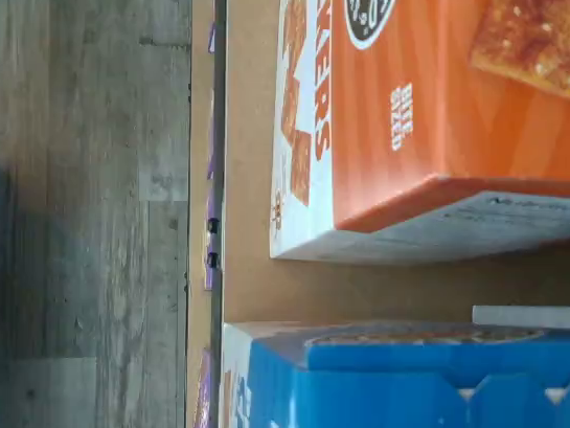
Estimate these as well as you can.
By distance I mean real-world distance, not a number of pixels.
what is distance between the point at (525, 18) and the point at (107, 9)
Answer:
The distance is about 103.1 centimeters.
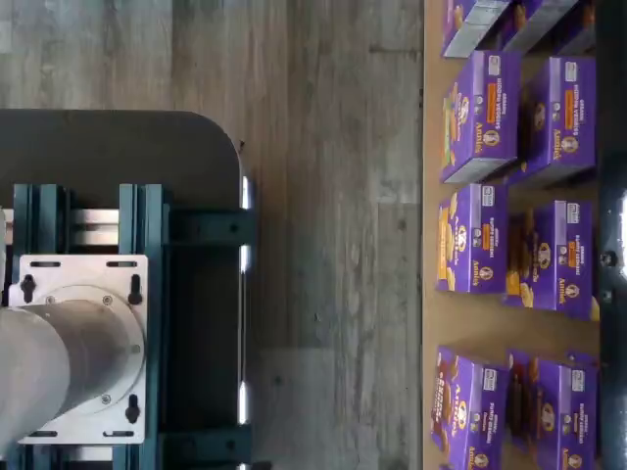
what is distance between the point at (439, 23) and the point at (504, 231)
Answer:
The distance is about 40.8 centimeters.
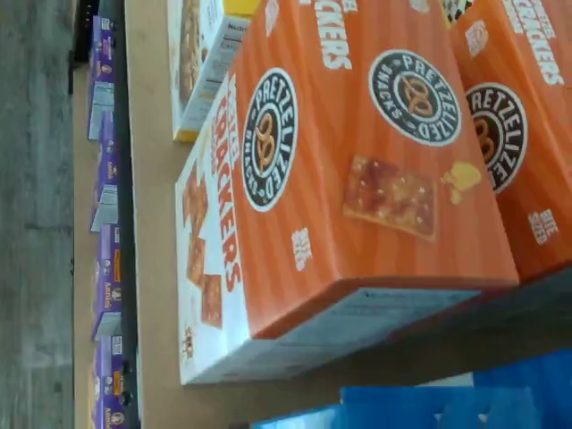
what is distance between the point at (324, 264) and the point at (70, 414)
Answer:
The distance is about 91.7 centimeters.
